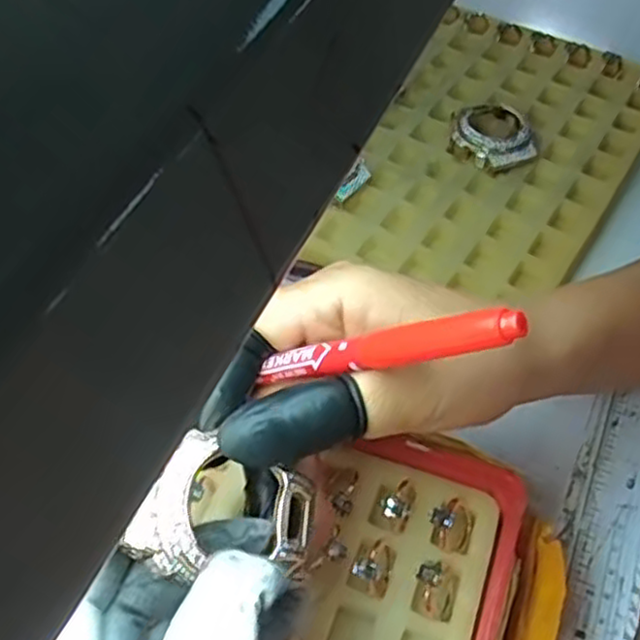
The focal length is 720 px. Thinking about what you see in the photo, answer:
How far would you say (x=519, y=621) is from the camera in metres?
0.26

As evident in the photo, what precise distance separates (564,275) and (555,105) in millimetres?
139

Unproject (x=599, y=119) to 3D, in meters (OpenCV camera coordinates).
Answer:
(0.175, -0.125, 0.432)

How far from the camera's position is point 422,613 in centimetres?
26.1

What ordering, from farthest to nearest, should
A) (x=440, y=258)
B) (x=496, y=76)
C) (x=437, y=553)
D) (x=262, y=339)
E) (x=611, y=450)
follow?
(x=496, y=76) > (x=440, y=258) > (x=611, y=450) > (x=437, y=553) > (x=262, y=339)

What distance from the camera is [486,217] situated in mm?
384

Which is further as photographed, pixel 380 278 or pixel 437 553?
pixel 437 553

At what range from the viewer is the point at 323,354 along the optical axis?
21.6cm

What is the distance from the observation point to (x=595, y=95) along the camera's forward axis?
44.6cm

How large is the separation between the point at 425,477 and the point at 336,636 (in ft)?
0.22

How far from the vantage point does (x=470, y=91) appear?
456 millimetres

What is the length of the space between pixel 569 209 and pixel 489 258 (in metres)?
0.06

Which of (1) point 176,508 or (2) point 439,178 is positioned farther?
(2) point 439,178

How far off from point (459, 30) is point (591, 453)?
31.7 cm

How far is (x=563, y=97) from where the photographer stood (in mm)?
445

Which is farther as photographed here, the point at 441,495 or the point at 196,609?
the point at 441,495

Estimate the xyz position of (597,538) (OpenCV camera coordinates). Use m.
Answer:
(0.116, 0.091, 0.296)

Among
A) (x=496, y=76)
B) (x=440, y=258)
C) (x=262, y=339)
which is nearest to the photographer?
(x=262, y=339)

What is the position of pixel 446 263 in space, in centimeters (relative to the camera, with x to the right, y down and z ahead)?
(6.6, -3.0, 36.9)

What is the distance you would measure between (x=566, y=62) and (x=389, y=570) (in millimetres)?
359

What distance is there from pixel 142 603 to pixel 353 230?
0.773 feet

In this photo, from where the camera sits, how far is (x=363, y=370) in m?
0.21

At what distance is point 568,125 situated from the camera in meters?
0.43
